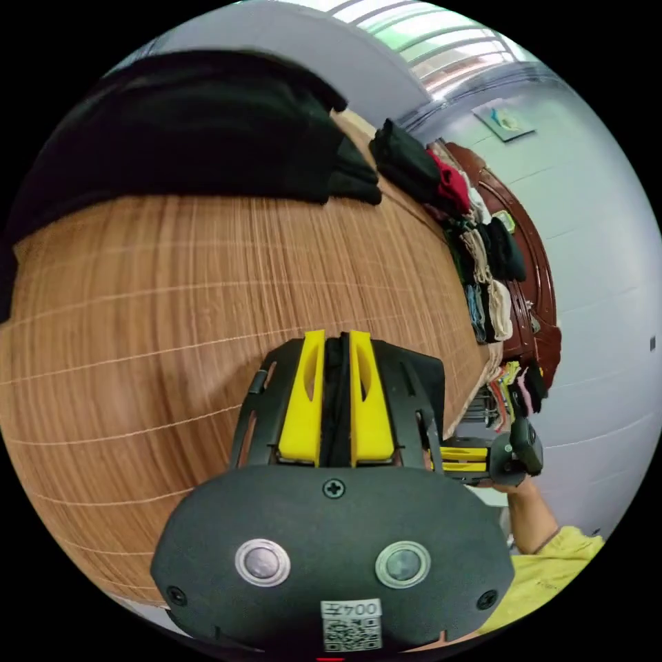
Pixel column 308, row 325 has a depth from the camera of 30.3 centimetres.
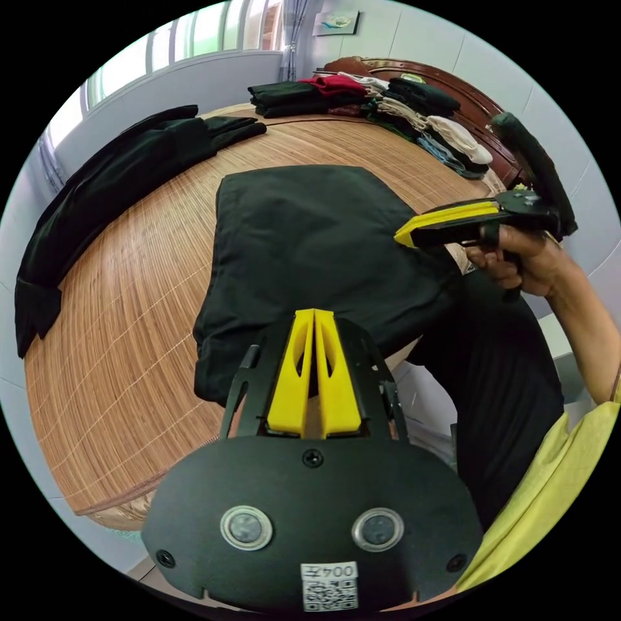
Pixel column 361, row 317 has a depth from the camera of 20.5 centimetres.
